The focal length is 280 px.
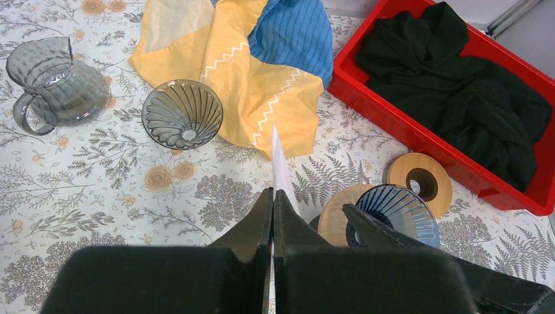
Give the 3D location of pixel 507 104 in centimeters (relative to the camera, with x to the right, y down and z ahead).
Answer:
(42.5, -10.4, 51.7)

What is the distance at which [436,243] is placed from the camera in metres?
0.277

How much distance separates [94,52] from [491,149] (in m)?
0.710

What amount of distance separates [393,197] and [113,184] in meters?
0.393

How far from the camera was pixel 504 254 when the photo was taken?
19.82 inches

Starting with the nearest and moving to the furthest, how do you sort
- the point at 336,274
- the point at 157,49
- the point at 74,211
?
the point at 336,274, the point at 74,211, the point at 157,49

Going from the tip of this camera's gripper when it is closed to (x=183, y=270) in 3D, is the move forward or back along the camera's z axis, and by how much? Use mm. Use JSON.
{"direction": "back", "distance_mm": 117}

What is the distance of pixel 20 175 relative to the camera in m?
0.406

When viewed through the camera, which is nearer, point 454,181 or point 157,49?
point 157,49

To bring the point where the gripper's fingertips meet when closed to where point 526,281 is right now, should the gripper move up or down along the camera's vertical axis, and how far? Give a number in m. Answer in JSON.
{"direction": "down", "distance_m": 0.043}

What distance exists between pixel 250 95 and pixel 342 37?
0.278 m

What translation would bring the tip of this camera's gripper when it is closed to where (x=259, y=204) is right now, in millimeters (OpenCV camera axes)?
(-6, 0, -31)

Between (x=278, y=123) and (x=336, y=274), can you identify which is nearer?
(x=336, y=274)

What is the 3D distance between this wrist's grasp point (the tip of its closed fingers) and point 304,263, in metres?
0.115

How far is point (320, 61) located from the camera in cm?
46.7

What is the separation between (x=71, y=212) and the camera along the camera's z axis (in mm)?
403

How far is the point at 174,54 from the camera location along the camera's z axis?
0.477 meters

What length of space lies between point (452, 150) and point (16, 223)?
0.660m

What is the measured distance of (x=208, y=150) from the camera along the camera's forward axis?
18.37 inches

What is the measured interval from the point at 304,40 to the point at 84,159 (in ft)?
1.311

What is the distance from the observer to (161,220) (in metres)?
0.421

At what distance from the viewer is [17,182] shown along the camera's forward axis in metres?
0.403

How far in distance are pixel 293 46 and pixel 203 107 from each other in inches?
7.46

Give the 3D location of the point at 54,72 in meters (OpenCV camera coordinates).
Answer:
(-0.304, -0.118, 0.376)

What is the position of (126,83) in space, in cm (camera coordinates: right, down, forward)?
(-26.1, -13.1, 47.8)

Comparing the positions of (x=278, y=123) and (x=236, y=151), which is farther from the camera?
(x=236, y=151)

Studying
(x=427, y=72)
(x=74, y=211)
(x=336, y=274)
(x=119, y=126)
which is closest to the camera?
(x=336, y=274)
